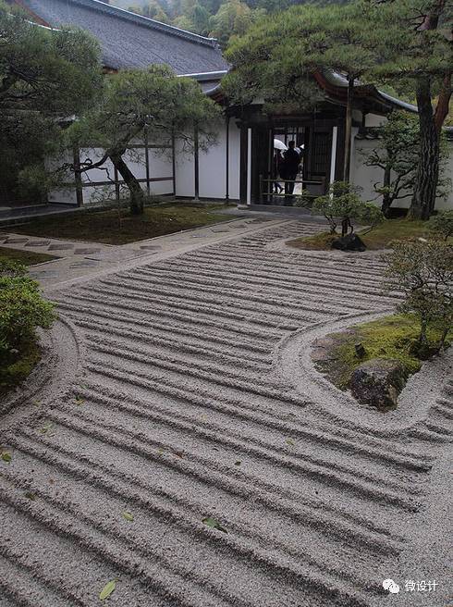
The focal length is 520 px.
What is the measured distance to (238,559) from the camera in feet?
8.52

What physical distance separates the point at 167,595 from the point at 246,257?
6.65 m

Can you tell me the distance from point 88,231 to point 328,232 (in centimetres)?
503

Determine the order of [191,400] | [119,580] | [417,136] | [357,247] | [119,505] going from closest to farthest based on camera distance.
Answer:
[119,580], [119,505], [191,400], [357,247], [417,136]

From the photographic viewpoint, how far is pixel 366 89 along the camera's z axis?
11430 millimetres

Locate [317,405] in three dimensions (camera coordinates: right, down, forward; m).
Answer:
(0.69, 0.77, 3.89)

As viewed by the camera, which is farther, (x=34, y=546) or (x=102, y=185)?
(x=102, y=185)

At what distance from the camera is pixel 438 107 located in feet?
35.4

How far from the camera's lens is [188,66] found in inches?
768

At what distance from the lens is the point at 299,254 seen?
8.78 m

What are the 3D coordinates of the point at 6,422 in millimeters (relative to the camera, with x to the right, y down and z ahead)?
(-1615, 874, 3793)

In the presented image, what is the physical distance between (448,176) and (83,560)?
1225cm

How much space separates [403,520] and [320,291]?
4095mm

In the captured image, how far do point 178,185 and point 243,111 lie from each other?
3.61 meters

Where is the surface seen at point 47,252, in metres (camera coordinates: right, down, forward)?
(-3.18, -0.91, 9.16)

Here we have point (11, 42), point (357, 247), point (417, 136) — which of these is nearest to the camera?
point (11, 42)

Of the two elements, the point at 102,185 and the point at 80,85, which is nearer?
the point at 80,85

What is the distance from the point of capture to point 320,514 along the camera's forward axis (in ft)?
9.35

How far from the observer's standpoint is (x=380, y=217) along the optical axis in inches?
340

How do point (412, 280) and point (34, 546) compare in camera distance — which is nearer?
point (34, 546)

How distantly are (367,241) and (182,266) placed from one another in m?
3.74

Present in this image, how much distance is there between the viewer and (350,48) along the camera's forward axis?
8.59 metres

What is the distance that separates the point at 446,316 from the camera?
438 centimetres
